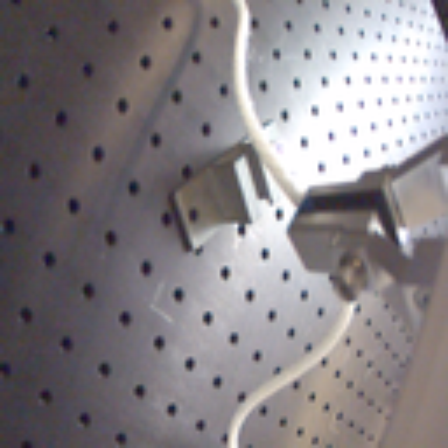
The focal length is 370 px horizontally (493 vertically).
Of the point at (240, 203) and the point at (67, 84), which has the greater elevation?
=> point at (240, 203)
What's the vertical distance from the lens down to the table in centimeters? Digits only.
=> 19.2
